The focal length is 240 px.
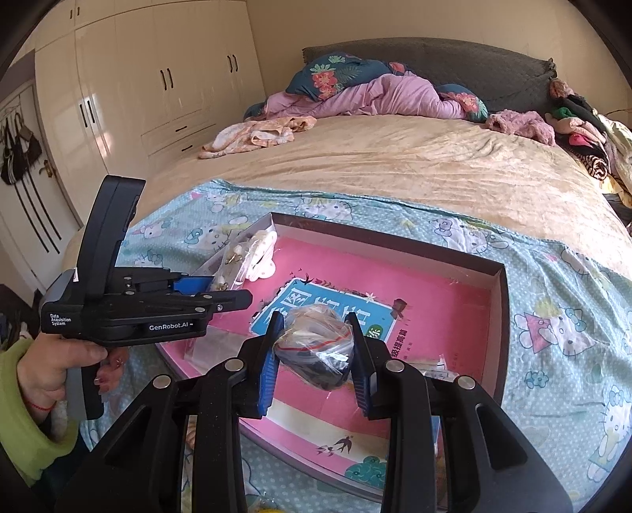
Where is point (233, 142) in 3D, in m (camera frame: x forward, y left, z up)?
(0.912, 0.343, 0.501)

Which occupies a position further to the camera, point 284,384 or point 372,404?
point 284,384

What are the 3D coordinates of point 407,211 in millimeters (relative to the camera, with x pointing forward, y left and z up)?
(346, -143, 73)

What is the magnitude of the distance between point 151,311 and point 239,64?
2896 mm

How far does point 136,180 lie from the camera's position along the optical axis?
0.113 meters

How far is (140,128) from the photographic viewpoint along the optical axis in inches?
55.91

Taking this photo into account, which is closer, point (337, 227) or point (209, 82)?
point (337, 227)

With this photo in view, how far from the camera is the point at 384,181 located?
1.457ft

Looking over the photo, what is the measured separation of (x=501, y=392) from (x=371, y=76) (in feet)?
4.932

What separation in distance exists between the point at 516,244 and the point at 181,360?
1.428 feet

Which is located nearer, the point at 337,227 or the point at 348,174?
the point at 337,227

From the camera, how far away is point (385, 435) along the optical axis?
133 millimetres

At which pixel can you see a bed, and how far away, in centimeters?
(395,165), 50.3 centimeters

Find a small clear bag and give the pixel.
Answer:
[316, 347]

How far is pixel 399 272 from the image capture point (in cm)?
25.7

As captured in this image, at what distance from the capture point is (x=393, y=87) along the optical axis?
101.4 cm

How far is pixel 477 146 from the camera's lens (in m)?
0.618

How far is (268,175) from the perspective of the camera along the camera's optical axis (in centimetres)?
56.4

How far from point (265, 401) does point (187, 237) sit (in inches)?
15.04
